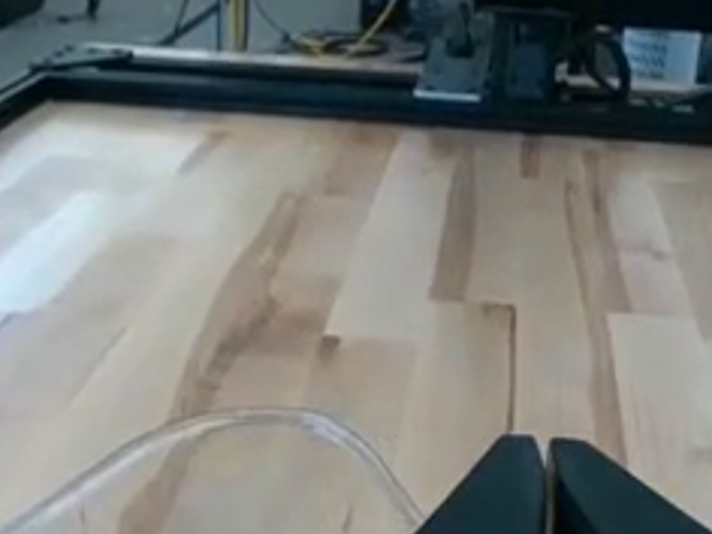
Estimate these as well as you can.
Question: Estimate the camera's range to pixel (x=140, y=300). In m, please.
Answer: ~0.373 m

Question: For this image, determine the depth of pixel (x=457, y=526). In m, please.
Answer: ~0.080 m

Question: Is it pixel (x=484, y=176) or pixel (x=137, y=110) that's closer to the camera?
Answer: Pixel (x=484, y=176)

Question: please estimate depth for pixel (x=354, y=113)
In m, please.
Answer: ~0.542 m

